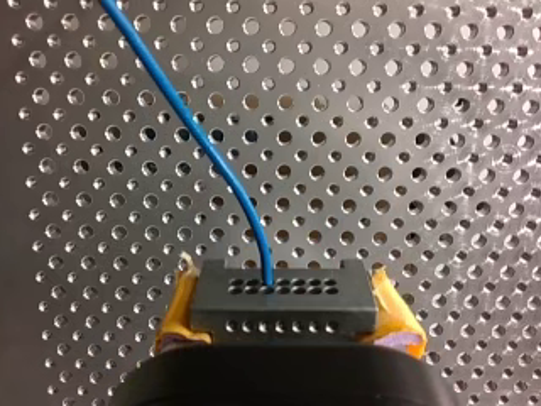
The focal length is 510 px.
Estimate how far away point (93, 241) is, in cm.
31.5
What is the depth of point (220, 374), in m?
0.077
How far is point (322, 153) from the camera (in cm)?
30.0
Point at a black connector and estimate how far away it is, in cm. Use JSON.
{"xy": [284, 295], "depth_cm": 11.4}
